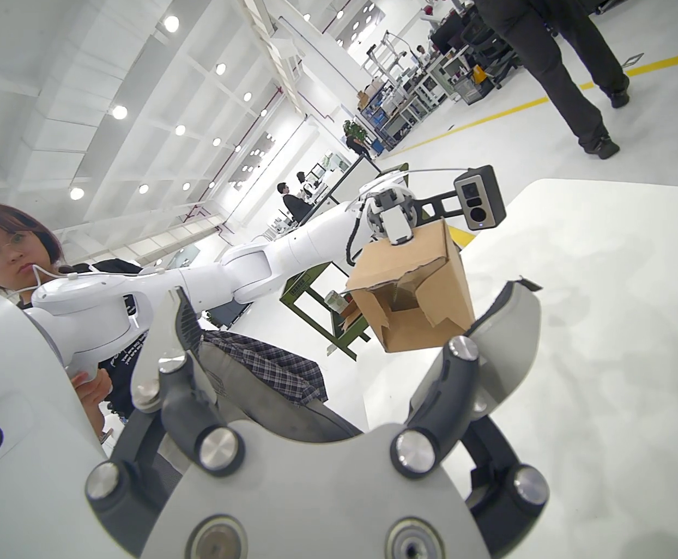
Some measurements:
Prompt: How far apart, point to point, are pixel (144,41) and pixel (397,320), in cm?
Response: Approximately 510 centimetres

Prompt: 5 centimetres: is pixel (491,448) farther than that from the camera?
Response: Yes

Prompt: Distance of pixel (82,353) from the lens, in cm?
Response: Approximately 35 centimetres

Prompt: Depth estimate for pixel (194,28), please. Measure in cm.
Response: Approximately 347 centimetres

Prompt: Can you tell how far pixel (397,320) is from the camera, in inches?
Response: Approximately 9 inches

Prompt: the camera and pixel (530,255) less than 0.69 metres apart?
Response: Yes

